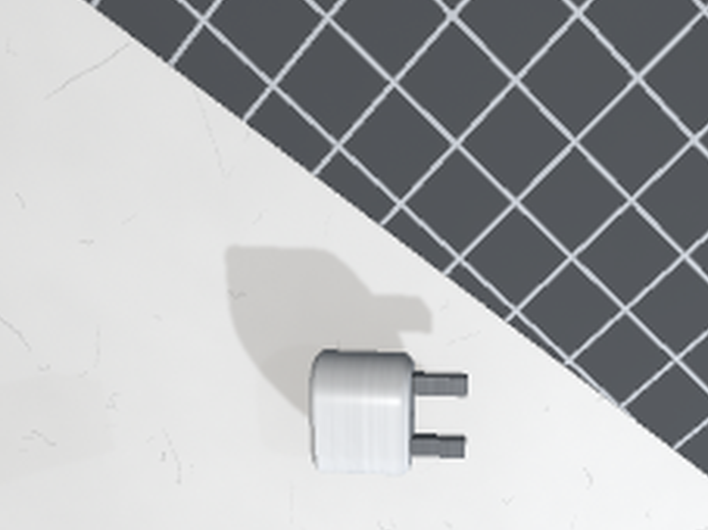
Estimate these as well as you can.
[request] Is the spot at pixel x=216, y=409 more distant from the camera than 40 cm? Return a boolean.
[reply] false
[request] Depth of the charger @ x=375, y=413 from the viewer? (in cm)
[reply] around 22.1 cm
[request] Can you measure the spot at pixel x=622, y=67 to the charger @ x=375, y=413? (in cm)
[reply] around 12.3 cm
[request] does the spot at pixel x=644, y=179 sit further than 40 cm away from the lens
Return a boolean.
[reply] false
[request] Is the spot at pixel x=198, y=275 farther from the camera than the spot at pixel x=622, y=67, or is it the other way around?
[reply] the spot at pixel x=198, y=275
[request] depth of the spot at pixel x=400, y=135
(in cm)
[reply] around 22.4 cm
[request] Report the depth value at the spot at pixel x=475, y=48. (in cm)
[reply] around 21.3 cm
